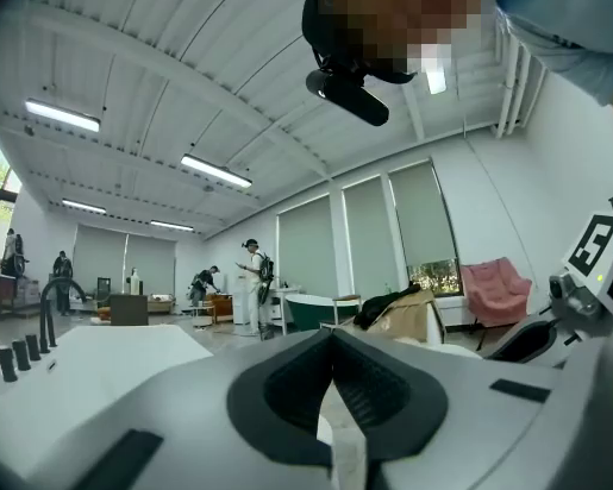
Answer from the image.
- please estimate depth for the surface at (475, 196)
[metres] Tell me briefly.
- I'd estimate 1.76 metres.
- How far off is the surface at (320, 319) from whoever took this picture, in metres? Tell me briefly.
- It's roughly 2.27 metres from the lens.
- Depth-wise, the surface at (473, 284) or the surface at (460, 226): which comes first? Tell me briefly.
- Should be the surface at (473, 284).
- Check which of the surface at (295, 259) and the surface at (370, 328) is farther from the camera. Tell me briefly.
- The surface at (295, 259), by depth.
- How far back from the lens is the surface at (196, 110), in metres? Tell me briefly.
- That's 1.73 metres.
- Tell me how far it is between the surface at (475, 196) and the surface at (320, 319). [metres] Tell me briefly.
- My estimate is 2.70 metres.
